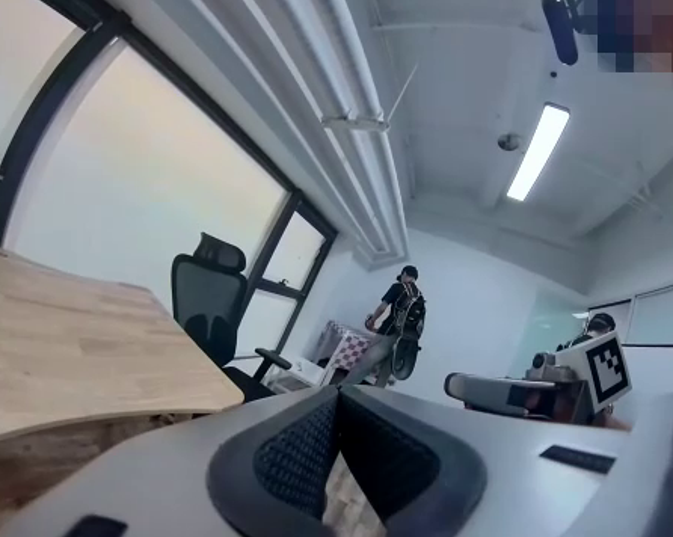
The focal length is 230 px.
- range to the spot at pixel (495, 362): 99.0 in
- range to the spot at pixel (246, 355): 82.6 in
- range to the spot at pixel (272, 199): 68.9 in
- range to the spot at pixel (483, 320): 106.9 in
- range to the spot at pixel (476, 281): 113.4 in
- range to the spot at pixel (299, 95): 42.1 in
